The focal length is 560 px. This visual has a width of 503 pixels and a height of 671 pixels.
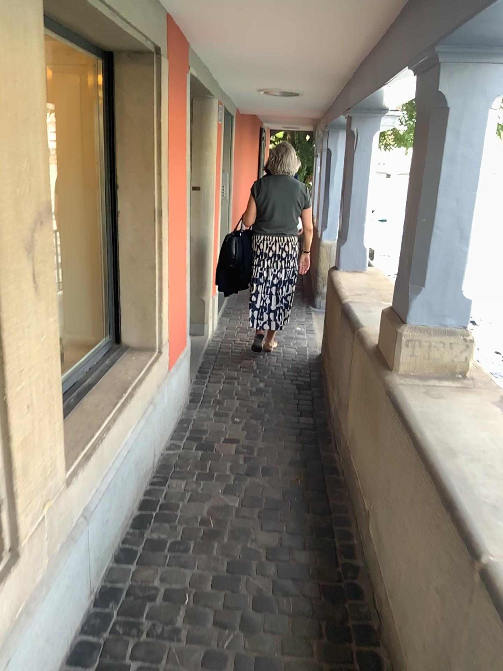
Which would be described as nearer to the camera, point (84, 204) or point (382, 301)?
point (84, 204)

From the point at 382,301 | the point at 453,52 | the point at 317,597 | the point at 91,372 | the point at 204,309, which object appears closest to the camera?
the point at 453,52

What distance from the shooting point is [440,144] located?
1.92 m

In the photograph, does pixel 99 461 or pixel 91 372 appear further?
pixel 91 372

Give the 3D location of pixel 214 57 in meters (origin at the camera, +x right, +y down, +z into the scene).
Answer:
(-0.22, -1.65, 3.41)

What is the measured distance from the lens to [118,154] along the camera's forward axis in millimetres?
2553

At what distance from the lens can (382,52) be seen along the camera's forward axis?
8.38ft

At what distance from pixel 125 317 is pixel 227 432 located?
90 centimetres

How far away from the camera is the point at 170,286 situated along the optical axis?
3023 millimetres

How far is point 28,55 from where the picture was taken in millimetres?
1239

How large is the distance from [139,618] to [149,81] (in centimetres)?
214

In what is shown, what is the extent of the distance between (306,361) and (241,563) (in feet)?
8.02

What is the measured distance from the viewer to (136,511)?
2387 millimetres

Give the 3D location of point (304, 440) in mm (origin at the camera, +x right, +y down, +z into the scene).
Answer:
(298, 625, 3113)

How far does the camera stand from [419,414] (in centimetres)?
176

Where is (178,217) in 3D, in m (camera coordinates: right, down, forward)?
(-0.39, -0.60, 3.05)

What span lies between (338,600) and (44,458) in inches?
45.2

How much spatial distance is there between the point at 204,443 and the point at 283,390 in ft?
3.08

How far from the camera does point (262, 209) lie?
167 inches

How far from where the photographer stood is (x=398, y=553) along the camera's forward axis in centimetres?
173

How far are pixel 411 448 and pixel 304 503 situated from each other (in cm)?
102

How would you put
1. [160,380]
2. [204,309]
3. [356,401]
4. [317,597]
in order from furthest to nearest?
[204,309]
[160,380]
[356,401]
[317,597]

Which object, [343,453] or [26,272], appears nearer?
[26,272]
